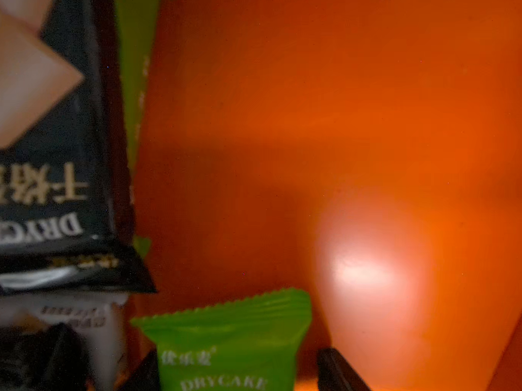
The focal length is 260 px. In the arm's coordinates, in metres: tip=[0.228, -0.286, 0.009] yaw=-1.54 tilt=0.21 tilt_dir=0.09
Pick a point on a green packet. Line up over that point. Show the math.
Green packet: at (226, 386)
Spot straight below the gripper: (244, 359)
Error right in the picture ≈ -0.006 m
Error up in the picture ≈ 0.003 m
Picture right, in the arm's axes = (cos(yaw), sin(yaw)) = (cos(-1.54), sin(-1.54)) = (0.031, -1.000)
Picture up, in the arm's axes = (-sin(yaw), cos(yaw)) = (1.000, 0.031)
Move = error right × picture right + error up × picture up = -0.006 × (0.031, -1.000) + 0.003 × (1.000, 0.031) = (0.003, 0.006) m
Goal = tip + move = (0.228, -0.286) + (0.003, 0.006) = (0.231, -0.280) m
Length of the move = √(0.003² + 0.006²) = 0.007 m
Lined up already (within 0.02 m)? 0.007 < 0.02, so yes
